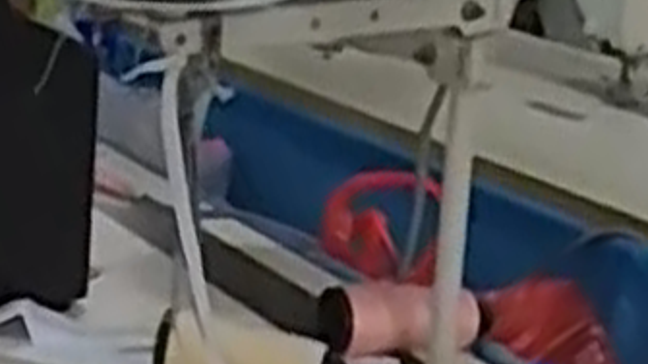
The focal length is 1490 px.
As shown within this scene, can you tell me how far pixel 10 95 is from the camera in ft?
3.016

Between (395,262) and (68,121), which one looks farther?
(395,262)

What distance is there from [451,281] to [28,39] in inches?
12.31

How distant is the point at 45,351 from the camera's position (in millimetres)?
934

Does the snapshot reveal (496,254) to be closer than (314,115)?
Yes

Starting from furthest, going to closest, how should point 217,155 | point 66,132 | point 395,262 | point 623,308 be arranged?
1. point 217,155
2. point 623,308
3. point 395,262
4. point 66,132

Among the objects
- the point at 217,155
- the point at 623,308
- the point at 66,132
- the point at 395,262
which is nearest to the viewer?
the point at 66,132

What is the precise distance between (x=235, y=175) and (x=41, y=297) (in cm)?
86.9

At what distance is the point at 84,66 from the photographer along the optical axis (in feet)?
3.147

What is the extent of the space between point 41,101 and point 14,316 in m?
0.138

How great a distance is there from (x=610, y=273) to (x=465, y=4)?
492 millimetres

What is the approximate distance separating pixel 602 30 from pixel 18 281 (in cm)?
98.3

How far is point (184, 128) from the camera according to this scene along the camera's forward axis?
74.6 centimetres

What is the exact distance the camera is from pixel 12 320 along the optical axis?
0.942 metres

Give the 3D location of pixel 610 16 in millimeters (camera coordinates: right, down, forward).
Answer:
(328, -190, 1746)

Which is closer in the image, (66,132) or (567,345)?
(66,132)

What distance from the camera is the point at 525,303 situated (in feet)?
4.370

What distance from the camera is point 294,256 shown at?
116.2 cm

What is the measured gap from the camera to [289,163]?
1.877m

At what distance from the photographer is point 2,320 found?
0.940 metres

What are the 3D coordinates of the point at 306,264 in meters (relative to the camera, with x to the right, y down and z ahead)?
(-0.014, 0.063, 1.161)

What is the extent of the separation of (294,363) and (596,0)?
38.57 inches

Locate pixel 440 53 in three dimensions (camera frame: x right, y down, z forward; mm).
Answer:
(69, -77, 896)
